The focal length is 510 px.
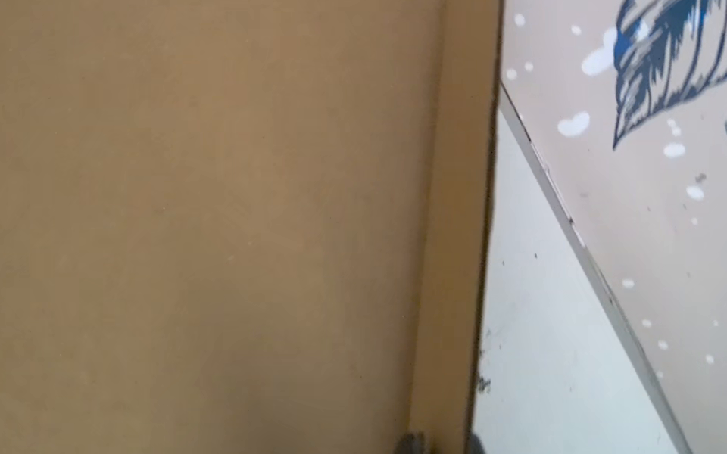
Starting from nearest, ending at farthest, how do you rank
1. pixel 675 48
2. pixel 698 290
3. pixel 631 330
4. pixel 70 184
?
pixel 70 184
pixel 675 48
pixel 698 290
pixel 631 330

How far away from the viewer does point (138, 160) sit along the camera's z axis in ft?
0.478

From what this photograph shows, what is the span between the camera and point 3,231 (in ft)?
0.504

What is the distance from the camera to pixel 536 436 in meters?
0.372

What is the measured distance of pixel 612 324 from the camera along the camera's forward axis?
0.463 metres

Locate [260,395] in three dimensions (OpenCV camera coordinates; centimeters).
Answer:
(-2.3, 3.6, 13.1)

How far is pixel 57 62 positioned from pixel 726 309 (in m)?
0.481

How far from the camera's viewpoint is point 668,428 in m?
0.510

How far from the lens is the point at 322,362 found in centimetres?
12.8

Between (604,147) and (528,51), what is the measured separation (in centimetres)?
9.5

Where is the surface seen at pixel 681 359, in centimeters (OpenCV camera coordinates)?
(31.0, 12.0, 47.0)

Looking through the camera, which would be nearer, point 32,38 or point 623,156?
point 32,38

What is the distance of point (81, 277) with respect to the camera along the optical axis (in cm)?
14.6

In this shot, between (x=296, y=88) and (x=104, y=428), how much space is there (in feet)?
0.295

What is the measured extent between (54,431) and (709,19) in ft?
1.186

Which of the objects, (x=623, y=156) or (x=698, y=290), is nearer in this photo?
(x=623, y=156)

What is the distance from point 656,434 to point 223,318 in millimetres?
486

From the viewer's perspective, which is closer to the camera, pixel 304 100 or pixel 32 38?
pixel 304 100

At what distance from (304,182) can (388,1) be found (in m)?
0.049

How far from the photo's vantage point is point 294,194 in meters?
0.133

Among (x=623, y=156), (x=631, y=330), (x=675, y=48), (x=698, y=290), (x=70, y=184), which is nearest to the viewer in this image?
(x=70, y=184)

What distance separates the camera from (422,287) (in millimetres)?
120

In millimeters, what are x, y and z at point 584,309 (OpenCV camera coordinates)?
(186, 64, 414)
